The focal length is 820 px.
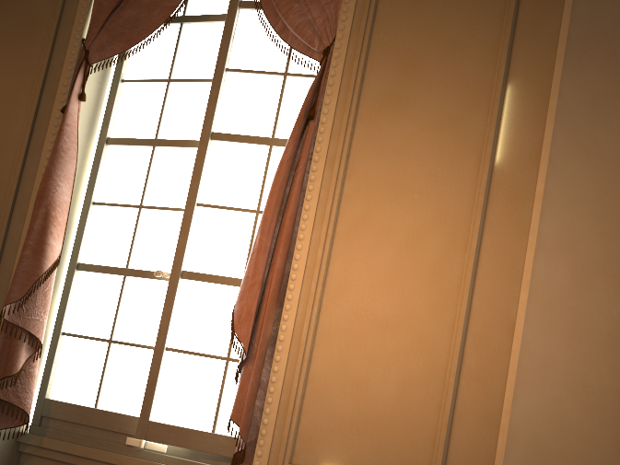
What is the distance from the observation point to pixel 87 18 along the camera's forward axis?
3916 millimetres

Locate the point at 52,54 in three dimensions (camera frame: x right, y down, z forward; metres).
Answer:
(-1.18, -0.81, 3.91)

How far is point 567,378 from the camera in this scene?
7.60 ft

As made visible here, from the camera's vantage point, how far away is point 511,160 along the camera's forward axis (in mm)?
2520

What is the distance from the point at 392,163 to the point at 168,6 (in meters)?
1.50

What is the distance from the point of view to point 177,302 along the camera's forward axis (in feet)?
11.4

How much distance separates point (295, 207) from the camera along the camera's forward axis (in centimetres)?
313

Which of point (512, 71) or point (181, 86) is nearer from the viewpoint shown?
point (512, 71)

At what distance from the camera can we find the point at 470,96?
108 inches

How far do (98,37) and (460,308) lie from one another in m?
2.28

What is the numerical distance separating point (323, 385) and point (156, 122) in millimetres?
1697

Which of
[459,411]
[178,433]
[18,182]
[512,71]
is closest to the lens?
[459,411]

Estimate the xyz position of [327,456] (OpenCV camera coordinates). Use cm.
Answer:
(6, 76, 273)

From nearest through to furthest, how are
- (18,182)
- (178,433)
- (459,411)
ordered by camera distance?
(459,411) → (178,433) → (18,182)

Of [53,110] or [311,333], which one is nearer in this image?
[311,333]

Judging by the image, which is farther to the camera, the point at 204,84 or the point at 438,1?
the point at 204,84

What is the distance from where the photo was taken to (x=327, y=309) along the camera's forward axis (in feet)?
9.59

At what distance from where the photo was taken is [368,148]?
302 centimetres

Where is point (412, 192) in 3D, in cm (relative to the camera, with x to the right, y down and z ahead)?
(35, -14, 281)

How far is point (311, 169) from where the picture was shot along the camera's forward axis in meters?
3.16

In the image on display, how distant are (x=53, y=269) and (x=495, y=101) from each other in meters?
2.02

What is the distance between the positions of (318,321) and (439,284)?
53cm

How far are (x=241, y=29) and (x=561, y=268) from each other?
1976mm
